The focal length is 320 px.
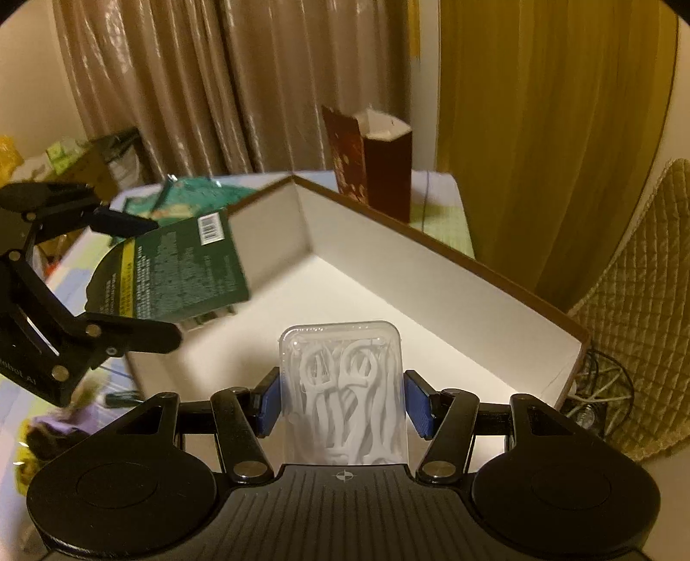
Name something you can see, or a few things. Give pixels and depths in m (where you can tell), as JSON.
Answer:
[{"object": "dark red paper bag", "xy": [375, 164], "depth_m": 0.344}, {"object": "clear floss pick case", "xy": [345, 389]}]

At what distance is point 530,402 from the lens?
78 millimetres

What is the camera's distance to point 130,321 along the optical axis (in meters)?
0.130

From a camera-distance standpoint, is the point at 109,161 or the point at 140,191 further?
the point at 109,161

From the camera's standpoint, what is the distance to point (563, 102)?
31.5 centimetres

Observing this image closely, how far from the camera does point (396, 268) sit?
11.55 inches

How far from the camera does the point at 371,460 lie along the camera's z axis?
111 millimetres

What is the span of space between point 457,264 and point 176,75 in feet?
4.563

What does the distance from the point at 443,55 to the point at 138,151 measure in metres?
1.416

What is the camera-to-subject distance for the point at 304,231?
384mm

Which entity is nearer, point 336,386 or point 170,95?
point 336,386

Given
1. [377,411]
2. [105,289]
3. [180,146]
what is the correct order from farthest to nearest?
[180,146] → [105,289] → [377,411]

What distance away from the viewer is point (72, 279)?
456 mm

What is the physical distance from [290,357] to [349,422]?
0.115ft

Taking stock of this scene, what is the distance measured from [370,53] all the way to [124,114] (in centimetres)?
118.5

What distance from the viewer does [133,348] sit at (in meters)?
0.132

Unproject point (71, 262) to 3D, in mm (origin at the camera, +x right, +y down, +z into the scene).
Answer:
(-536, -76, 494)

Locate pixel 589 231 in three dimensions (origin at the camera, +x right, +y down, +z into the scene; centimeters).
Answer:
(48.2, -12.8, 45.8)
